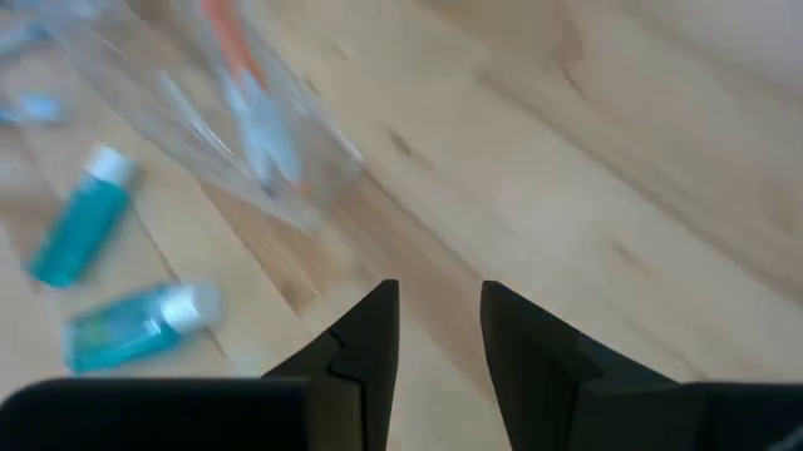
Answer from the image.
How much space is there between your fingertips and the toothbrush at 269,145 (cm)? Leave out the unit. 18
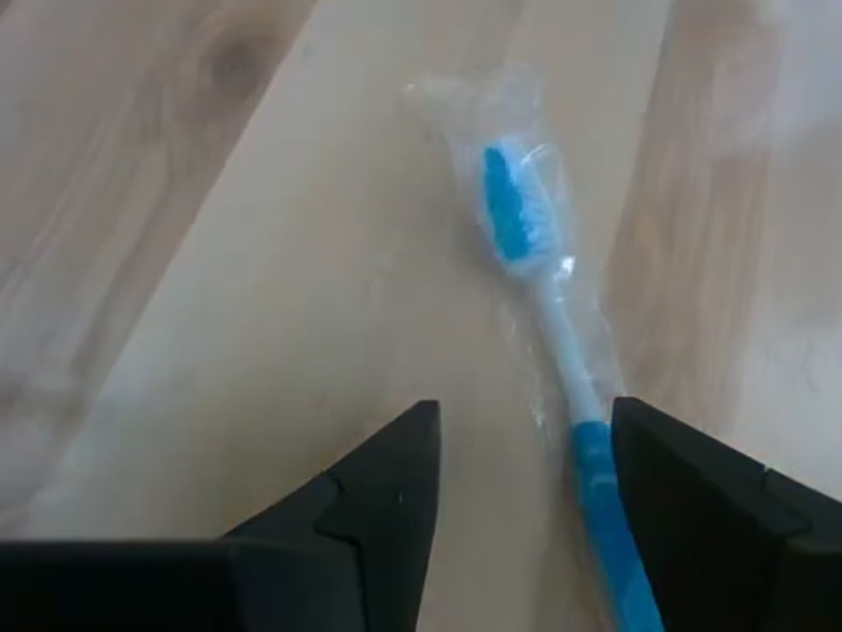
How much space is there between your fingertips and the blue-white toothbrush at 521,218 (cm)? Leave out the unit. 4
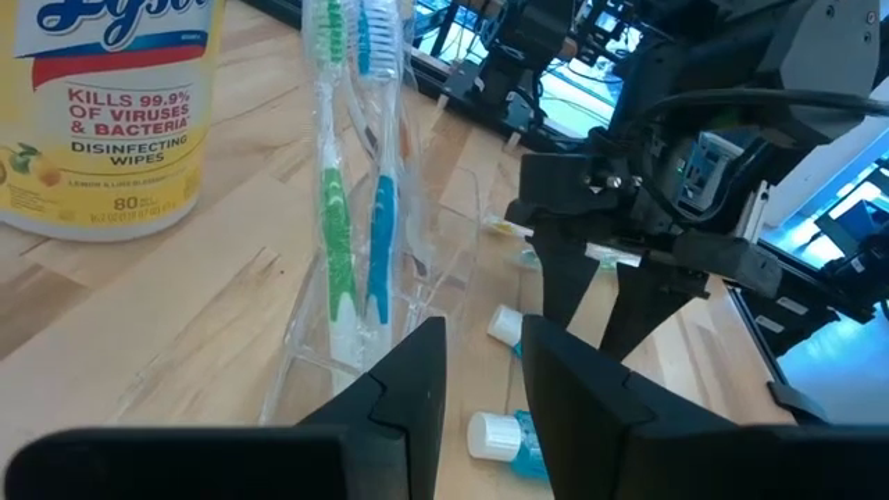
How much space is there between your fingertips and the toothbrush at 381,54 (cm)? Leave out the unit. 11
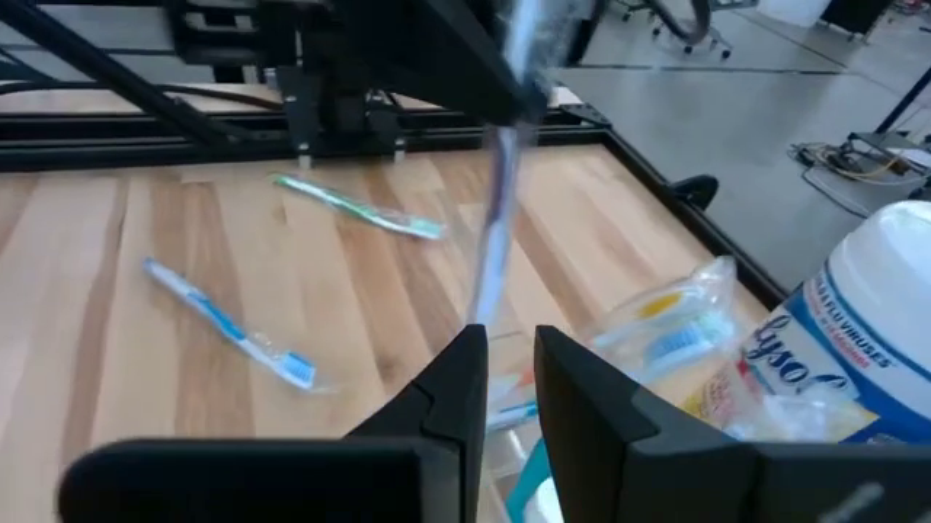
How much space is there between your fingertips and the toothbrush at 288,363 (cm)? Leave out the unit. 26
